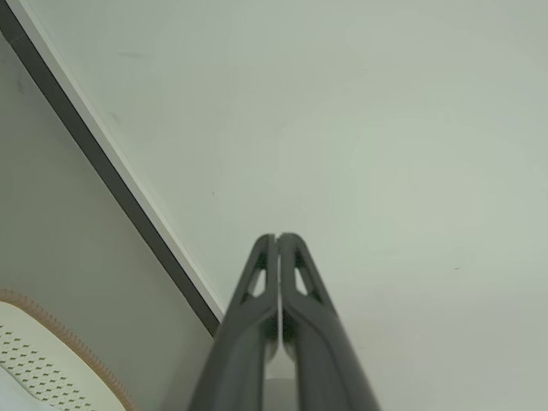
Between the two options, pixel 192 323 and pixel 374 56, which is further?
pixel 192 323

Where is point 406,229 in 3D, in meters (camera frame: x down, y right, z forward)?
(0.046, 0.256, 0.740)

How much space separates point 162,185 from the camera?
2.461 feet

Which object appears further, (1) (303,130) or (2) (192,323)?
(2) (192,323)

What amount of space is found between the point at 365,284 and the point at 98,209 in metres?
0.562

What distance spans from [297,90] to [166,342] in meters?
0.561

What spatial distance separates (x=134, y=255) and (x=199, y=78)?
377 mm

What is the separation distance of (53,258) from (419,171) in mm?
631

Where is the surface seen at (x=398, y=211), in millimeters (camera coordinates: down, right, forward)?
(11, 235, 723)

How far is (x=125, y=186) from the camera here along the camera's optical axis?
29.55 inches

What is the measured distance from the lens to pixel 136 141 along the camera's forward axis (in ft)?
2.321

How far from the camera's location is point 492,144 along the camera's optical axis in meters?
0.640

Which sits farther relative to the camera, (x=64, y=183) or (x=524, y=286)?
(x=524, y=286)

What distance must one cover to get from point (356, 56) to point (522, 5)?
238 millimetres

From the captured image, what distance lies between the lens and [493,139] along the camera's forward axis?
25.06 inches

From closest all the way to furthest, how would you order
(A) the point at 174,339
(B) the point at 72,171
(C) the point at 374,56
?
1. (C) the point at 374,56
2. (B) the point at 72,171
3. (A) the point at 174,339

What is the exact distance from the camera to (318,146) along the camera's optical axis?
0.677 m

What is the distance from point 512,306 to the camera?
2.630 feet

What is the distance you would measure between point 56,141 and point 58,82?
0.102m

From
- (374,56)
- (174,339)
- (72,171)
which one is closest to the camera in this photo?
(374,56)

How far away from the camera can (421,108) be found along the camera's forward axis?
2.052 feet

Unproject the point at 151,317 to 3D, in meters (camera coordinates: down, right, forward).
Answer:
(0.227, -0.248, 0.768)

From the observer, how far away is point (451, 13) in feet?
1.819
